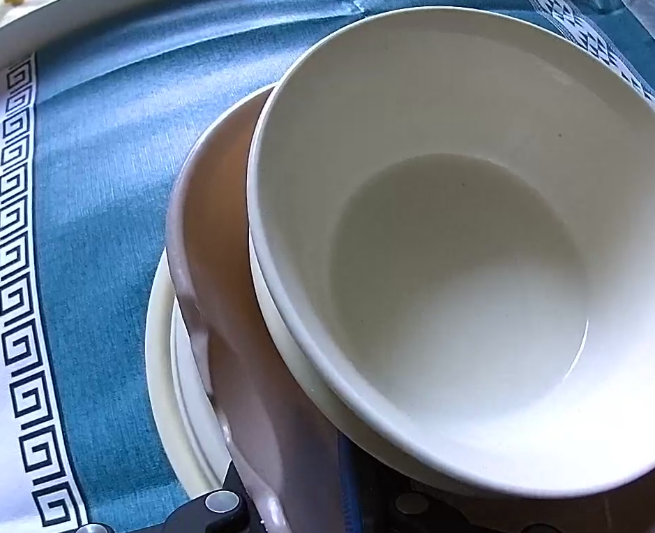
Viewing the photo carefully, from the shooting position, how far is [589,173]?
0.357 ft

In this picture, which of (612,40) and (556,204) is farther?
(612,40)

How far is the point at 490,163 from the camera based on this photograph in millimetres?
123

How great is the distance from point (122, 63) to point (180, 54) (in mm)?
39

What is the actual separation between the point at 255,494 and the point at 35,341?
144 mm

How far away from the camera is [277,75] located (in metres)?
0.225

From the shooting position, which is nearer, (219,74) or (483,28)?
(483,28)

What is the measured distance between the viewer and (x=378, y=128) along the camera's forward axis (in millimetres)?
114

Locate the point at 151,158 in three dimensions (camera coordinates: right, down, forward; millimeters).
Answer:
(-87, -56, 196)

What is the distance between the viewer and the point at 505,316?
0.108 m

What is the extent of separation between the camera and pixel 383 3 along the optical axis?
0.870ft

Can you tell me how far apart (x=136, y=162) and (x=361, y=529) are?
19.2cm

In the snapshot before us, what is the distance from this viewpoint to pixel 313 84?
0.094 meters

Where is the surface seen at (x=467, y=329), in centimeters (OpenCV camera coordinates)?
(3.7, 1.6, 10.6)

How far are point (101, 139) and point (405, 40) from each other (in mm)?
174

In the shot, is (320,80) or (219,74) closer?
(320,80)

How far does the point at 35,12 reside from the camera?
21.1 cm
